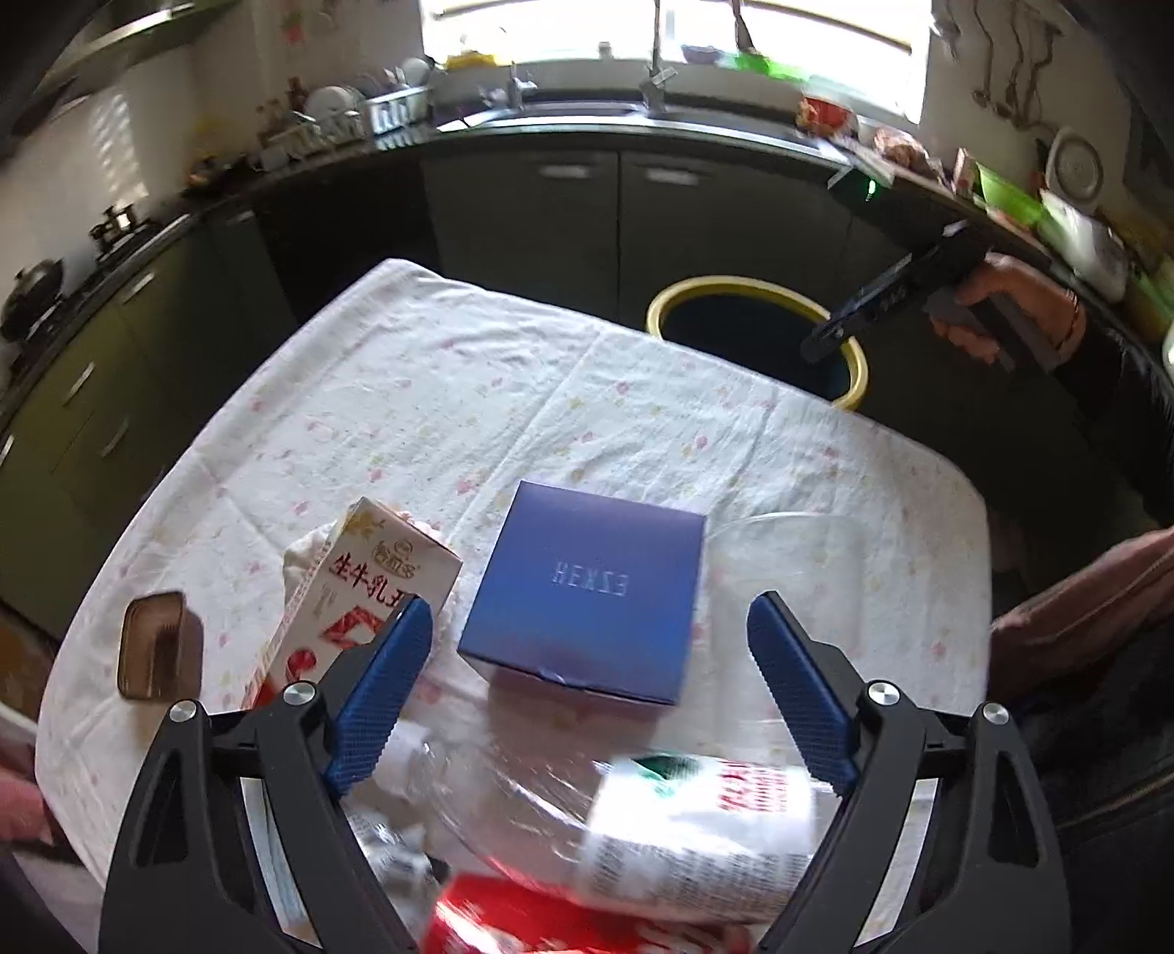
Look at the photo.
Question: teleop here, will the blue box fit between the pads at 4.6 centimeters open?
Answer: nope

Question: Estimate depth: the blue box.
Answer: 16.3 centimeters

